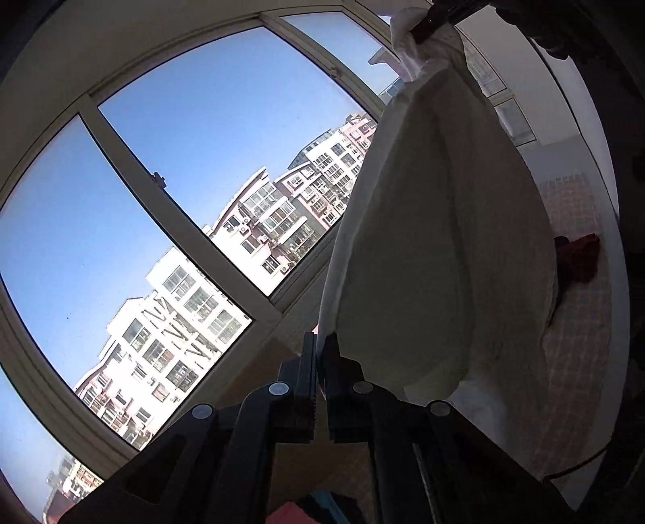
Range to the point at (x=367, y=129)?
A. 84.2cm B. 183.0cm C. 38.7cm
A
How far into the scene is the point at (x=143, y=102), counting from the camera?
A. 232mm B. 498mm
B
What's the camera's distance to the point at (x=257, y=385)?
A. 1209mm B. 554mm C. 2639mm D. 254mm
B
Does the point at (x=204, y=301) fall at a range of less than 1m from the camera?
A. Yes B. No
A
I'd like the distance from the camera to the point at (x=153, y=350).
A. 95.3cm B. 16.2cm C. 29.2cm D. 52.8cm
D
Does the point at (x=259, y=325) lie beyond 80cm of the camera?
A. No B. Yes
A
